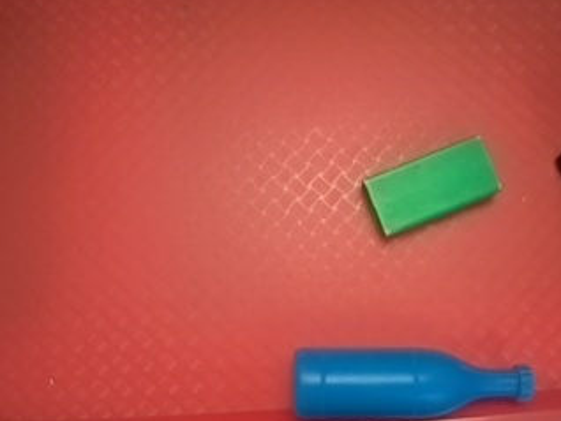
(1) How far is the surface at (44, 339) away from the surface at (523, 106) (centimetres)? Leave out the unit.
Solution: 26.7
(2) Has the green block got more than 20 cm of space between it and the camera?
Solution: yes
